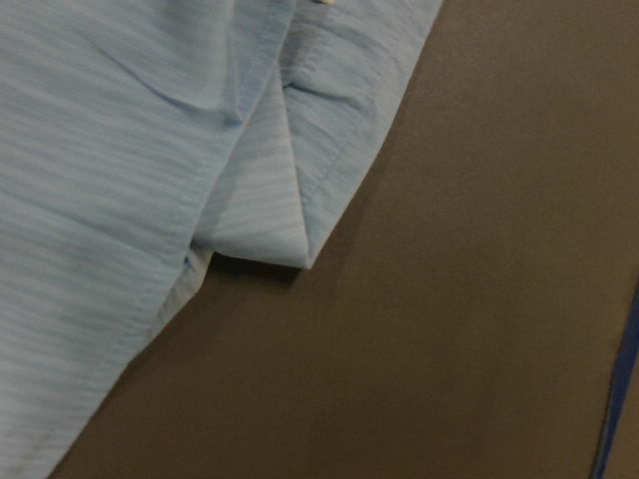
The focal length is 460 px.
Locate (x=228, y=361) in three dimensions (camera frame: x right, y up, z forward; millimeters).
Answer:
(-33, -45, 167)

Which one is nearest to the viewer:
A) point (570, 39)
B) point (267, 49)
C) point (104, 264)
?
point (104, 264)

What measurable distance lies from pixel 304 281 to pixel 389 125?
7.2 centimetres

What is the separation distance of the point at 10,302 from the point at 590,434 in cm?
22.9

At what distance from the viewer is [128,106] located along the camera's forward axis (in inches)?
6.44

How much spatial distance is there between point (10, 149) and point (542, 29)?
22.0cm

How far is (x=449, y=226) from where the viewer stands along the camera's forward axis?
0.190 meters

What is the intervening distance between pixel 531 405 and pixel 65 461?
0.578ft

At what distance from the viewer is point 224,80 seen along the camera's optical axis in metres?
0.171

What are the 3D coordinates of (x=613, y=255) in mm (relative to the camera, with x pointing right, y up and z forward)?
(130, -8, 205)

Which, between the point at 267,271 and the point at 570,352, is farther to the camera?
the point at 570,352

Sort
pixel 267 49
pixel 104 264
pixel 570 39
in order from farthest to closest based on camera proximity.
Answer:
pixel 570 39
pixel 267 49
pixel 104 264

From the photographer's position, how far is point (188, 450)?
0.161m

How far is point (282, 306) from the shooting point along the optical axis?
17.3 cm

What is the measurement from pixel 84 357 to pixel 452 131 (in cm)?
16.4

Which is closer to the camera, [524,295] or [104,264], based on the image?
[104,264]

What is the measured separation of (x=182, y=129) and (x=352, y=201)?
0.069 metres

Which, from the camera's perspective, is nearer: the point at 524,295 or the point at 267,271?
the point at 267,271

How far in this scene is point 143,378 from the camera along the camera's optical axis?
161 mm

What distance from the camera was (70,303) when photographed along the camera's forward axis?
0.155 meters

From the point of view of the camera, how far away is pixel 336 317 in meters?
0.177

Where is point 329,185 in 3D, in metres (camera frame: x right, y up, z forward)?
(0.004, 0.020, 0.177)

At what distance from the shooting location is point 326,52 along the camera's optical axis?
0.597 feet
